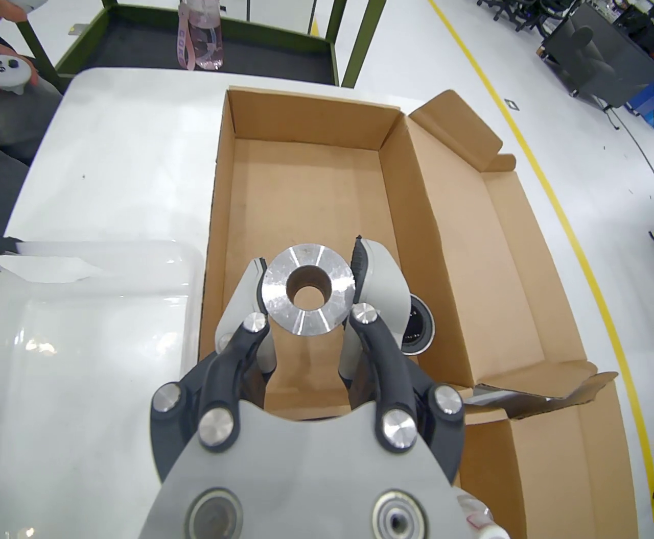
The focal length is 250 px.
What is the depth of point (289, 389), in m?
0.22
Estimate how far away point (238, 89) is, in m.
0.26
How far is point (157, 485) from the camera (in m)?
0.18
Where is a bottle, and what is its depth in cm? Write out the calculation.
Position in the image: (201, 34)
Endpoints: (178, 35), (221, 35)
Size in pixels = 221 − 178 = 43 px
Actual size ≈ 10.2 cm
Depth = focal length × actual size / size in pixels = 250 × 10.2 / 43 = 59.3 cm
